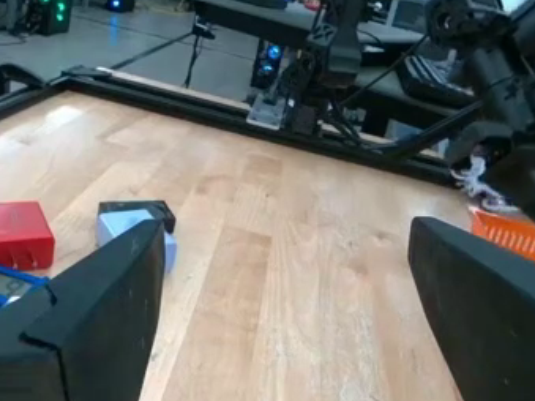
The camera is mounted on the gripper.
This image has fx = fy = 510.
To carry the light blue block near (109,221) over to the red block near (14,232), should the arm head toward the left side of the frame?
Yes.
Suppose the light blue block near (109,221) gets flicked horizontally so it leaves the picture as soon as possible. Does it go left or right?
Left.
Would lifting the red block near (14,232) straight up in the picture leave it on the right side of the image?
No.
